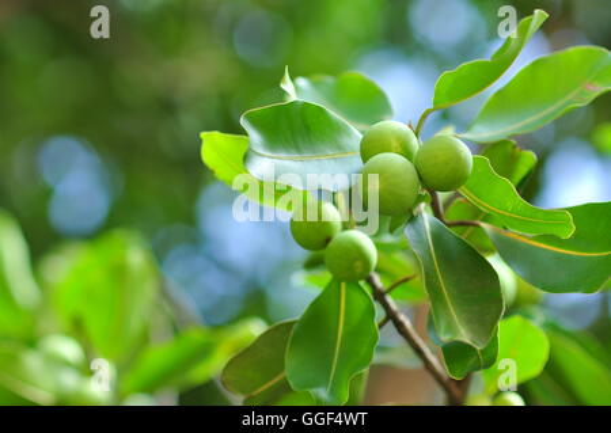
| true width of the green fruit at (391,183) | 0.032 m |
| true width of the sunlit leaf at (188,357) | 0.041 m |
| true width of the stem at (416,342) | 0.008 m |
| the sunlit leaf at (188,357) size along longest axis | 0.118 m |
| point-to-point distance the stem at (416,342)–the cluster of green fruit at (390,192) | 0.106 m |
